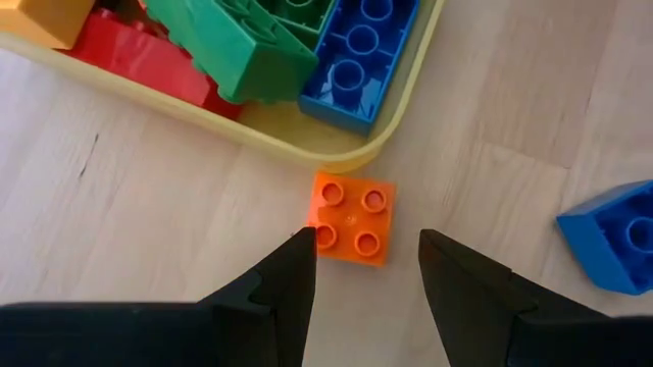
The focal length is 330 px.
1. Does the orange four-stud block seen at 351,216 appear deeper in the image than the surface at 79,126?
Nope
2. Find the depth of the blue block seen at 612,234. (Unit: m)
Approx. 0.124 metres
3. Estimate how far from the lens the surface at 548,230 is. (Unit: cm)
Approx. 14.2 centimetres
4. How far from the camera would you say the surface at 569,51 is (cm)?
Approx. 15.3 centimetres
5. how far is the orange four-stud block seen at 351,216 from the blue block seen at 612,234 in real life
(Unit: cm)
Approx. 10.0 centimetres
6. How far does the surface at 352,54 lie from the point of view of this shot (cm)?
Approx. 12.6 centimetres
